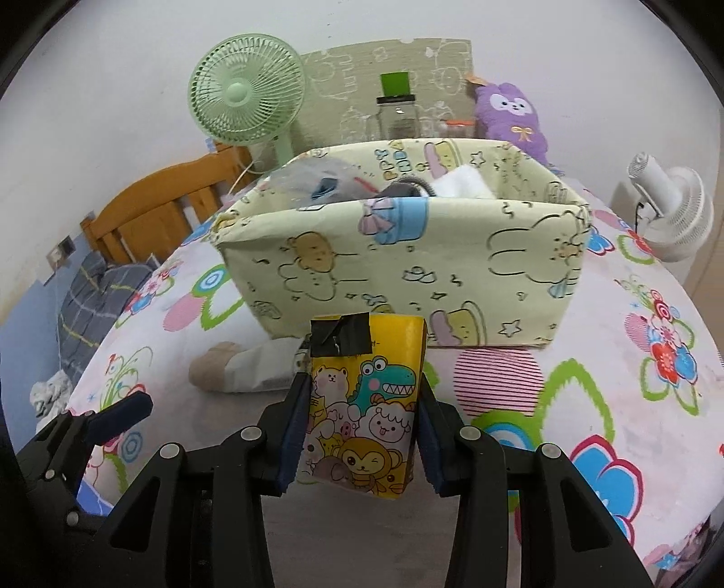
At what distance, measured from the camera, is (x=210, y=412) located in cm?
16.2

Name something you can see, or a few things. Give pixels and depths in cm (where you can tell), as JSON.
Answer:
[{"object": "yellow cartoon-print tissue pack", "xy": [362, 407], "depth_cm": 10.2}, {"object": "pale green fabric storage box", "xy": [407, 272], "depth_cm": 12.8}, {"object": "sock", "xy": [245, 369], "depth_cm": 16.5}, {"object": "white fan", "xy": [674, 213]}]

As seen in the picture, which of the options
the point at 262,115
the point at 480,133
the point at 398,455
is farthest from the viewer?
the point at 480,133

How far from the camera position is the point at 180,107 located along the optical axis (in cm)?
48.8

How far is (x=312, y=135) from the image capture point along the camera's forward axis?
56.3cm

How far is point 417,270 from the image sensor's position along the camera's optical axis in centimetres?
12.7

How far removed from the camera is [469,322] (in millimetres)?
144

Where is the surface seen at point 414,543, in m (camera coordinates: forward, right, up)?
(0.092, 0.025, -0.107)

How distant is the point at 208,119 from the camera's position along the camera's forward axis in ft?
1.150

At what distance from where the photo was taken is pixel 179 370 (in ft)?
0.638

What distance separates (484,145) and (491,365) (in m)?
0.185

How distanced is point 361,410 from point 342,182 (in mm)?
114

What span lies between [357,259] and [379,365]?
4.9 centimetres

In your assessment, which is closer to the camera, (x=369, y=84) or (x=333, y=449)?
(x=333, y=449)

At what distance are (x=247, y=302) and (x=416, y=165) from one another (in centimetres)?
18.2

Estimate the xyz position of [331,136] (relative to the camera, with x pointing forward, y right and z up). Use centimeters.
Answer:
(56.3, -6.6, 40.9)

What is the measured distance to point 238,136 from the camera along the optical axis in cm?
38.5

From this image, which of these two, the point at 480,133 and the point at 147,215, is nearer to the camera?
the point at 480,133
